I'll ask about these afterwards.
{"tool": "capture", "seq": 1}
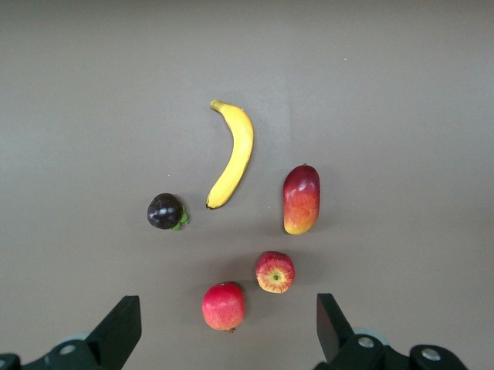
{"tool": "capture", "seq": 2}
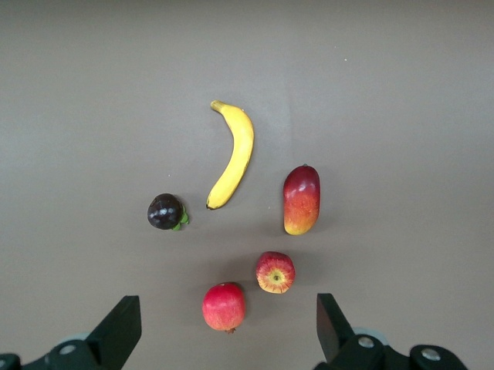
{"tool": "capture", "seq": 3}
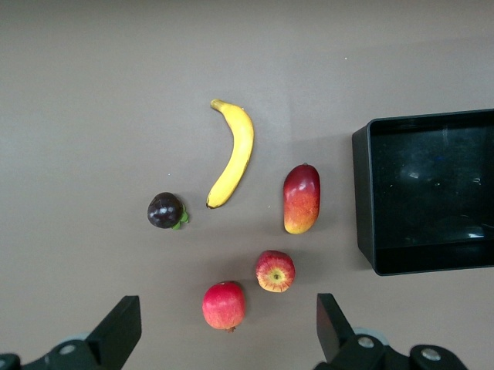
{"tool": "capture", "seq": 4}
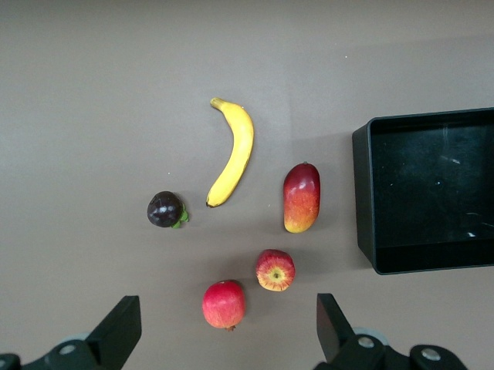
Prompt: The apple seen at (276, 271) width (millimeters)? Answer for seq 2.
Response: Roughly 66 millimeters.

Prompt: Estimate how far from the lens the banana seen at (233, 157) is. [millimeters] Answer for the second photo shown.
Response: Roughly 509 millimeters.

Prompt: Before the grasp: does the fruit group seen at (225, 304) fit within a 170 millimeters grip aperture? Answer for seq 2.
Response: Yes.

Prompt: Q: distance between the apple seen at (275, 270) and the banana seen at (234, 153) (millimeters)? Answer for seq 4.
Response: Roughly 208 millimeters.

